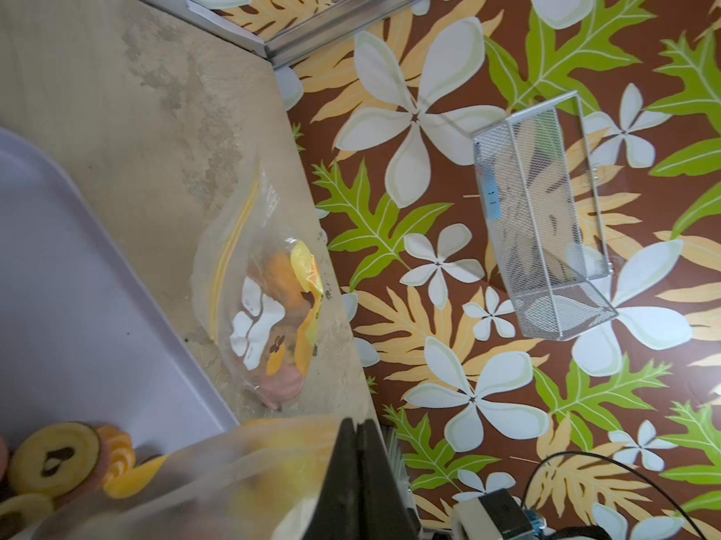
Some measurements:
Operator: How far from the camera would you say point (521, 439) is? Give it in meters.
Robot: roughly 0.607m
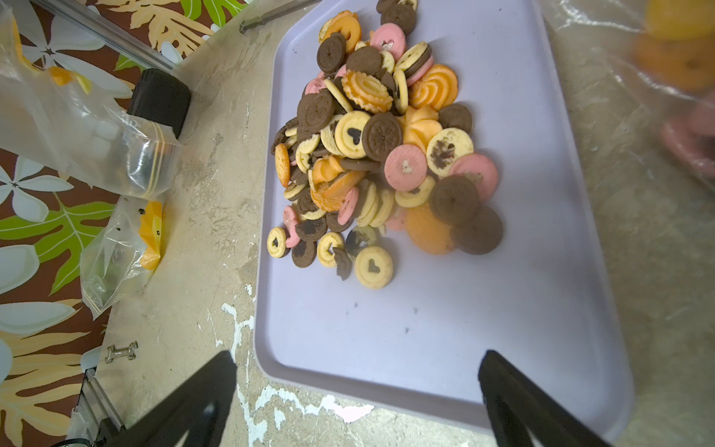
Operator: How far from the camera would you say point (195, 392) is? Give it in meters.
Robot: roughly 0.073m
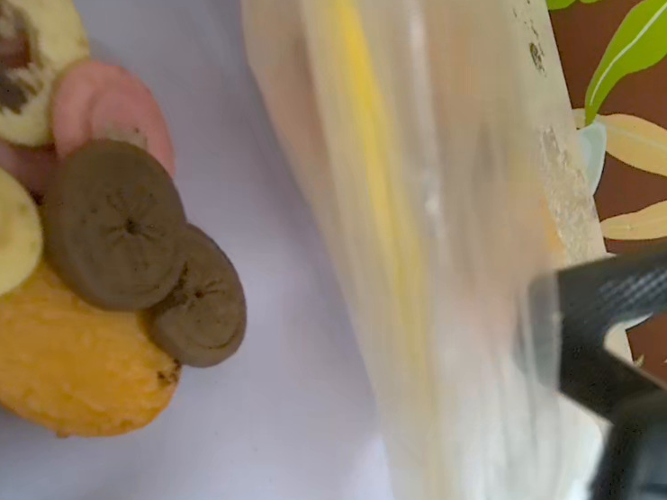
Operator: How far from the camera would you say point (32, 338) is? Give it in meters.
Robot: roughly 0.113m
